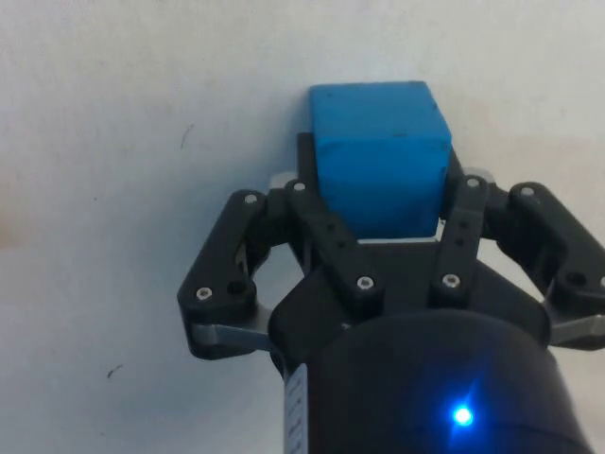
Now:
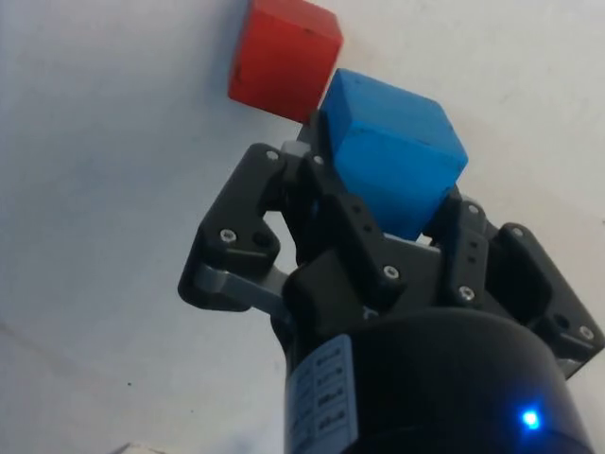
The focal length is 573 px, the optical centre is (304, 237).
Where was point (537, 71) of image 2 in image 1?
[193, 93]
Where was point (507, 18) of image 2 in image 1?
[96, 50]
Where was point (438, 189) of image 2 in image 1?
moved
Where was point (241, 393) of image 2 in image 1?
out of view
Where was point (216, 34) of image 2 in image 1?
out of view
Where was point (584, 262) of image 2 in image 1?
hidden
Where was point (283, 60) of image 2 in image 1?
out of view
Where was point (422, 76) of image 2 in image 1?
[54, 158]
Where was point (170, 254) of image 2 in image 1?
out of view
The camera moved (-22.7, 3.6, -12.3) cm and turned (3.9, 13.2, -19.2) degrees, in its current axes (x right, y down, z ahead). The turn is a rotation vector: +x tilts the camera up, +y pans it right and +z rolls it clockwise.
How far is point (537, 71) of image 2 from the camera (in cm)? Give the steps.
Same point in image 1: (193, 93)
Lens distortion: small
Without the rotation = (193, 93) rotated by (-3.9, -13.2, 19.2) degrees = (104, 73)
Shift in x = 104 - 537 = -433 px
Pixels from centre = 104 - 304 = -200 px
Depth = (focal length * move right - pixels from centre * move ahead) / shift = (573 * (-22.7) - (-200) * (-12.3)) / (-433) = (-13007.1 - 2460) / (-433) = -15467.1 / (-433) = 35.7 cm
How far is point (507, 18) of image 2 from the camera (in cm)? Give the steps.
Same point in image 1: (96, 50)
Lens distortion: small
Without the rotation = (96, 50) rotated by (-3.9, -13.2, 19.2) degrees = (17, -10)
Shift in x = 17 - 507 = -490 px
Pixels from centre = 17 - 304 = -287 px
Depth = (focal length * move right - pixels from centre * move ahead) / shift = (573 * (-22.7) - (-287) * (-12.3)) / (-490) = (-13007.1 - 3530.1) / (-490) = -16537.2 / (-490) = 33.7 cm
